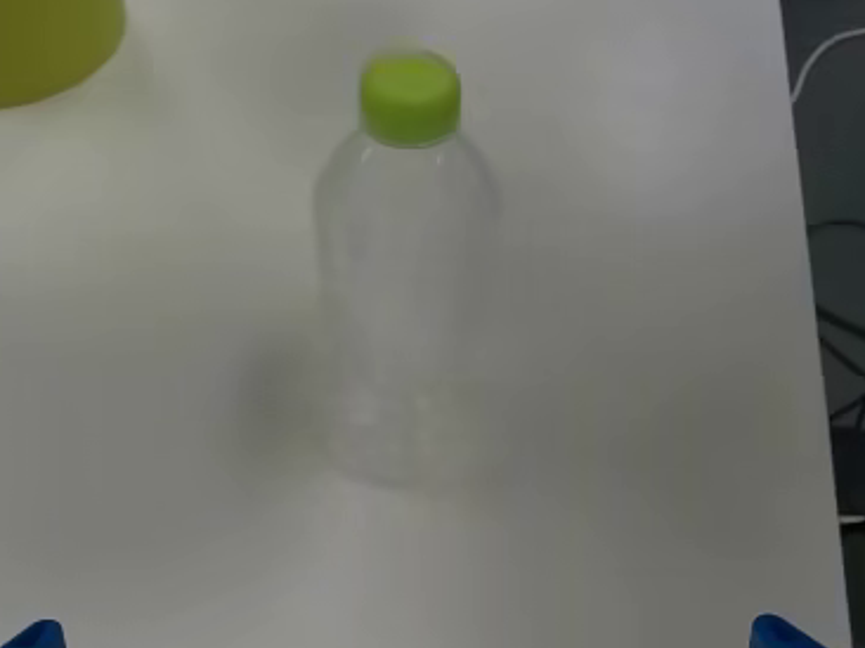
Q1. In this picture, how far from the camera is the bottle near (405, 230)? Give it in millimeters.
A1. Approximately 300 mm

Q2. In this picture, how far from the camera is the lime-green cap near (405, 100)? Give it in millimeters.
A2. Approximately 273 mm

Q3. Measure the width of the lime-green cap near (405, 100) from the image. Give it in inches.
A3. Approximately 1.1 in

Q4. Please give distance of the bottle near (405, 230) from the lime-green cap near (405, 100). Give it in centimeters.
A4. Approximately 4.3 cm

